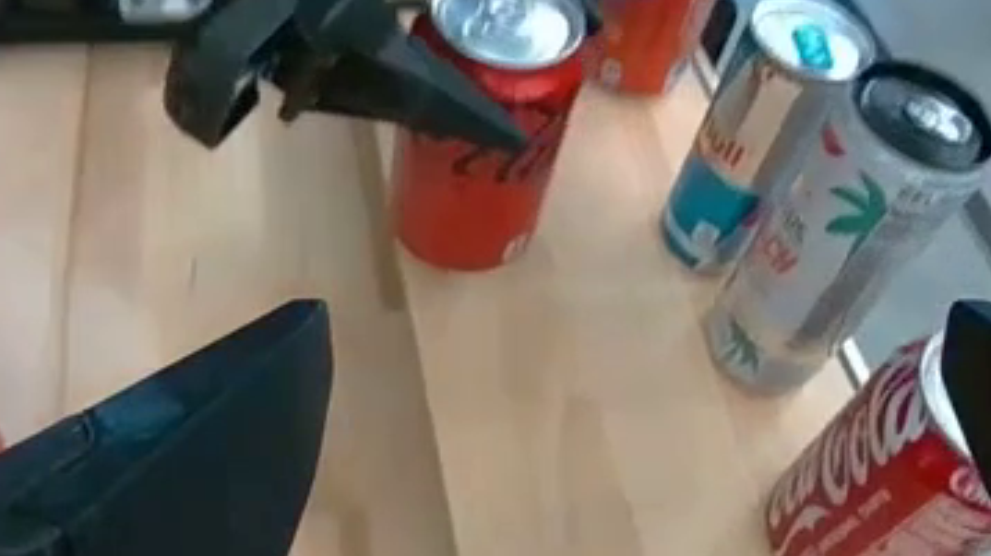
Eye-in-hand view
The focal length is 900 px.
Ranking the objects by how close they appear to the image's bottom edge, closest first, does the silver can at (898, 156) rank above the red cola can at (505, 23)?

Yes

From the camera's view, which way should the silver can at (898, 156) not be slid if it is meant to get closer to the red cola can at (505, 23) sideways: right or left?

Right

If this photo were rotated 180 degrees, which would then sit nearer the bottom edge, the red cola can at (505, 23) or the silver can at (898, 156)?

The red cola can

